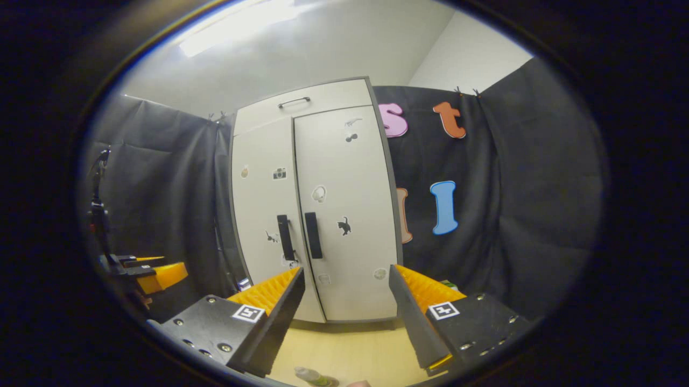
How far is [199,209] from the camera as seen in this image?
2.315 ft

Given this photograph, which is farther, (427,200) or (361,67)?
(361,67)

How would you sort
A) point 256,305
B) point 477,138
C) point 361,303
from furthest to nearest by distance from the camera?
point 477,138
point 361,303
point 256,305

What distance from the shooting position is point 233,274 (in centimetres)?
81.4

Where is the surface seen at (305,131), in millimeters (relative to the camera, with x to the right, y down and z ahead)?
(-119, -227, 476)

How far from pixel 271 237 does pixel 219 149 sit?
814 millimetres

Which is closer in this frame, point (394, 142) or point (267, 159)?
point (267, 159)

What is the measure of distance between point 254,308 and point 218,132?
1218 millimetres

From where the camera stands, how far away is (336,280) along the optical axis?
460 millimetres

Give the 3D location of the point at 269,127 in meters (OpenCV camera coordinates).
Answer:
(-0.248, -0.261, 0.486)

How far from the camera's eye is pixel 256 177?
0.479 meters

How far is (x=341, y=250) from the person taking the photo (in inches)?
18.07

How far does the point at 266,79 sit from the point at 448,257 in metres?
2.663

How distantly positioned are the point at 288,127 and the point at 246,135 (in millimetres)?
163

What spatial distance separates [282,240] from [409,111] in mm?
924

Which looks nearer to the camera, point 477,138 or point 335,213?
point 335,213

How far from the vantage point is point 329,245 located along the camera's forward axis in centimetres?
46.1

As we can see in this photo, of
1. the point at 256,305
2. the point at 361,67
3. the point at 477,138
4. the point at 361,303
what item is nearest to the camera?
the point at 256,305

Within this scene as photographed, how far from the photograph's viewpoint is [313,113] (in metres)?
0.488

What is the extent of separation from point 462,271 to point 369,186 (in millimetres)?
906

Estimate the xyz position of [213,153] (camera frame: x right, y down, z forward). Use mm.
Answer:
(-805, -306, 807)

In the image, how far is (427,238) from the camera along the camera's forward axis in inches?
31.88

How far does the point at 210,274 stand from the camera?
70.1cm
